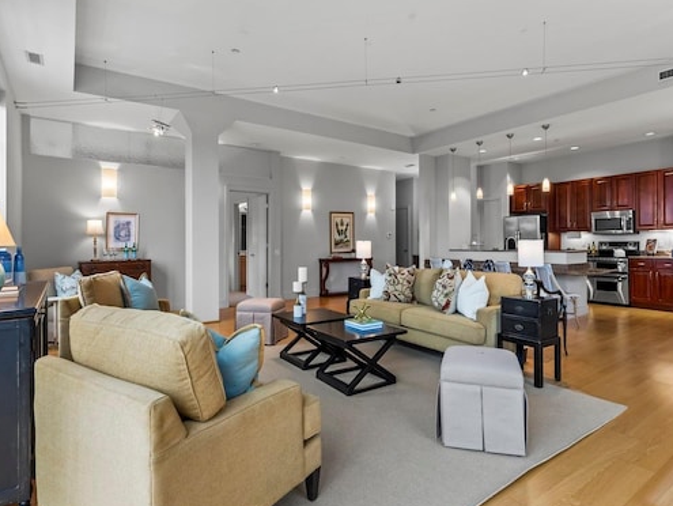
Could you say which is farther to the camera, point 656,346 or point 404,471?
point 656,346

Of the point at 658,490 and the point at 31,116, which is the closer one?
the point at 658,490

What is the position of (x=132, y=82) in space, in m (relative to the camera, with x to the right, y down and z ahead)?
(-2.53, -2.12, 5.49)

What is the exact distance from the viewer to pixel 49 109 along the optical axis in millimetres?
5898

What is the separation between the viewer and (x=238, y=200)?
910 cm

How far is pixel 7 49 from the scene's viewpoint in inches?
168

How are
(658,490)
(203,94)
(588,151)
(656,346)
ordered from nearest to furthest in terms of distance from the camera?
(658,490), (656,346), (203,94), (588,151)

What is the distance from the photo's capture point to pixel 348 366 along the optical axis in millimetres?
4049

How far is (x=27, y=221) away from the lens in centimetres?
623

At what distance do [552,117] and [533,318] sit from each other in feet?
12.7

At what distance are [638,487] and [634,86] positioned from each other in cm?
500

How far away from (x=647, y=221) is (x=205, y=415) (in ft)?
28.3

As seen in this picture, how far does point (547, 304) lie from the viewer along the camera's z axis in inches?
138

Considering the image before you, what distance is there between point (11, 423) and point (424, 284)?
3.88 metres

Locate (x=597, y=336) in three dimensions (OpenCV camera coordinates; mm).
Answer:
(3298, 1058, 5236)

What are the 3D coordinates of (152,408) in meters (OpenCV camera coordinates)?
(-0.56, 0.48, 1.31)

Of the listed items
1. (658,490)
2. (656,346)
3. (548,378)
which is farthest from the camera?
(656,346)

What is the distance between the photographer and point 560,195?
29.0 feet

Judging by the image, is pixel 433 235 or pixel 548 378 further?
pixel 433 235

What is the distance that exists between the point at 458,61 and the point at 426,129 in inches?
118

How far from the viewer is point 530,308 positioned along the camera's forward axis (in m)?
3.49

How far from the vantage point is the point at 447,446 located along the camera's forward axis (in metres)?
2.48

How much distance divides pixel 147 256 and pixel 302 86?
12.3ft
